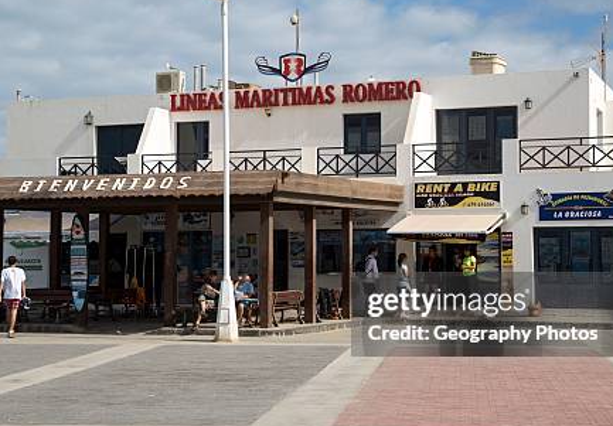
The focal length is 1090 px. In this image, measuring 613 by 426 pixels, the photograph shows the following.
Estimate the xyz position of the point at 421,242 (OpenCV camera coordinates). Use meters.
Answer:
(3.03, 0.78, 28.96)

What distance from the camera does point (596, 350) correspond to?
19947 mm

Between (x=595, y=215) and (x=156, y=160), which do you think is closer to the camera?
(x=595, y=215)

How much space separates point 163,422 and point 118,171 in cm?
2221

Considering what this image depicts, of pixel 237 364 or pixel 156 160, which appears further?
pixel 156 160

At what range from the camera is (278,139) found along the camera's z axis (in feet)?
105

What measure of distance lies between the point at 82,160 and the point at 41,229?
295cm

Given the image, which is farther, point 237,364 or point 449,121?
point 449,121

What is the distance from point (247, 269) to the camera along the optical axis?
99.5ft

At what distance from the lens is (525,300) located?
25.9 meters

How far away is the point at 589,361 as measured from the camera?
17738mm

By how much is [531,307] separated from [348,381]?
454 inches

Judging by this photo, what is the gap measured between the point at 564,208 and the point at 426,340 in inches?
316

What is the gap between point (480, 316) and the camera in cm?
2284

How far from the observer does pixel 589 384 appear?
580 inches

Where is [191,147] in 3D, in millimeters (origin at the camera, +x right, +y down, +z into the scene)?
(-3478, -1976, 33068)

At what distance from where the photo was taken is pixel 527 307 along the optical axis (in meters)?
25.5

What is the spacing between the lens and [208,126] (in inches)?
1301

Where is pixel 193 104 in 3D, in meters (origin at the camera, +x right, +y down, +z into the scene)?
(-3.44, -3.31, 33.10)

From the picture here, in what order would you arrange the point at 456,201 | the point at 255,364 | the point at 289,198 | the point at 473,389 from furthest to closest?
the point at 456,201 → the point at 289,198 → the point at 255,364 → the point at 473,389

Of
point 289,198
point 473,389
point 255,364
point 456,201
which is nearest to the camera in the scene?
point 473,389

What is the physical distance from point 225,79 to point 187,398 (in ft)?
33.3

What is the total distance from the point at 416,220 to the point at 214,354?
32.9 ft
